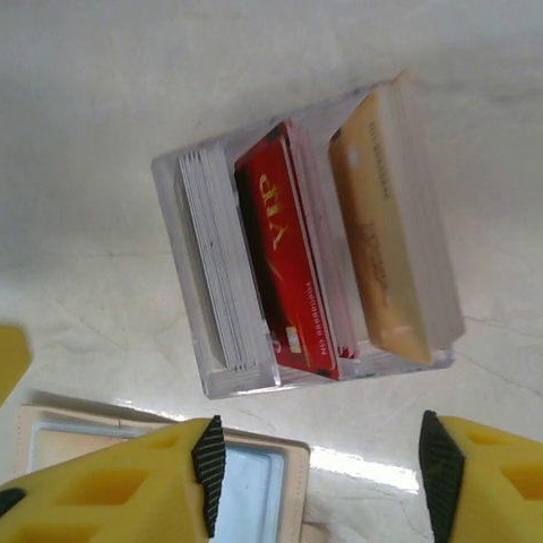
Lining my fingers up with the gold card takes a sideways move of 2.2 cm right.
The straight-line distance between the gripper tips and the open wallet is 15.6 cm.
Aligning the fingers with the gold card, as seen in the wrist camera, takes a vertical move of 1.4 cm up.
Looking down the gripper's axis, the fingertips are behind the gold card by 7.4 cm.
